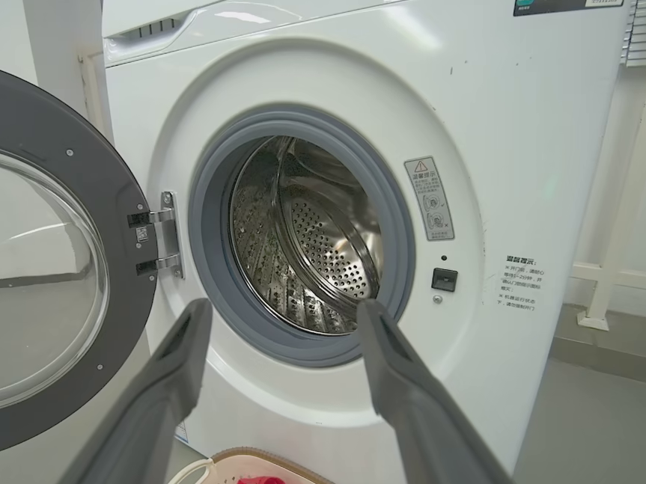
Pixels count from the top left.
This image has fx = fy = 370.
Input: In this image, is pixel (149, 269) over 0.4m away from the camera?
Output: yes
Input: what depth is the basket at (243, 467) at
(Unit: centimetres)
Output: 53.3cm
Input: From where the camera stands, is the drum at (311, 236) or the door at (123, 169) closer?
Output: the door
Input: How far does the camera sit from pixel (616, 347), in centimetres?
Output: 103.7cm
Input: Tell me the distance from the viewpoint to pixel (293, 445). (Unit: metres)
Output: 0.517m
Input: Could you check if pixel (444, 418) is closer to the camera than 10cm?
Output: yes
